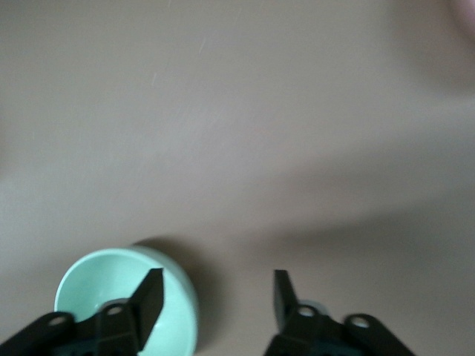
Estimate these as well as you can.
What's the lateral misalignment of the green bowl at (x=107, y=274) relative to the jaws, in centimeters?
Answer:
12.4 cm to the left.
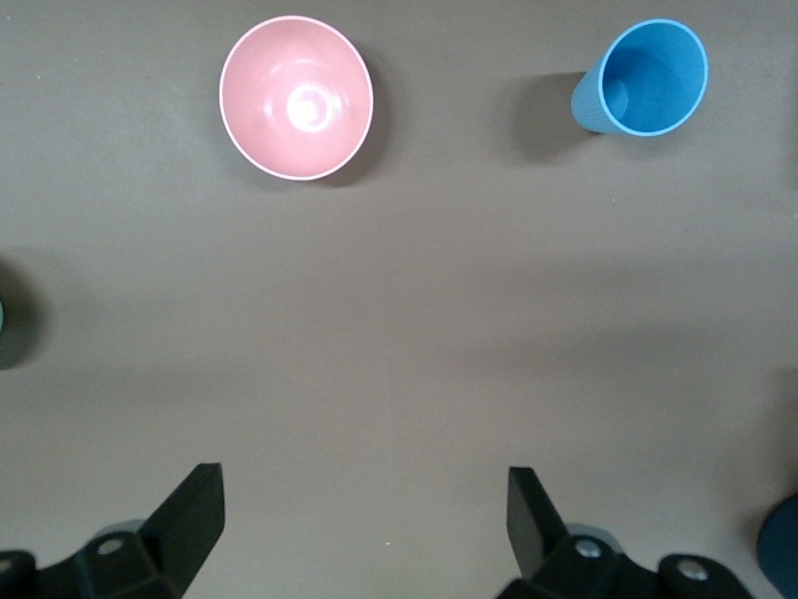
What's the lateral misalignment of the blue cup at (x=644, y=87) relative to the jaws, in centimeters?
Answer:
23.7 cm to the right.
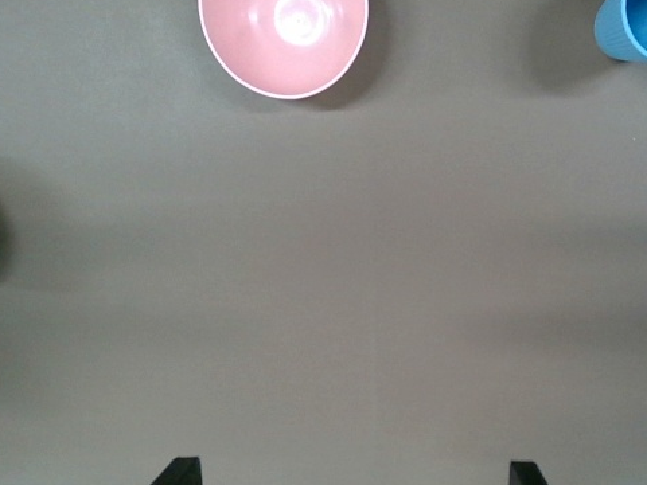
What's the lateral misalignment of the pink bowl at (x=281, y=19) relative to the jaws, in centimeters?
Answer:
8.5 cm to the left.
